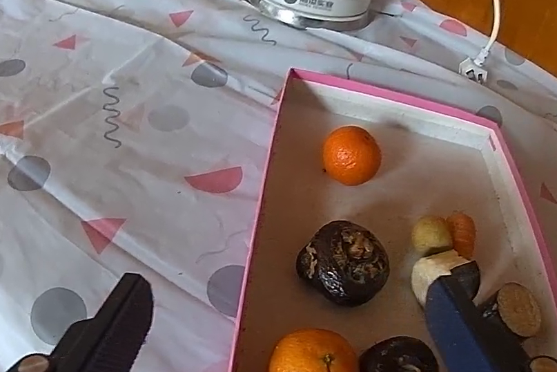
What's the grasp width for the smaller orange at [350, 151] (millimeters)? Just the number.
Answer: 38
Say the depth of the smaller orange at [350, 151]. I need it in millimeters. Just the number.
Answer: 264
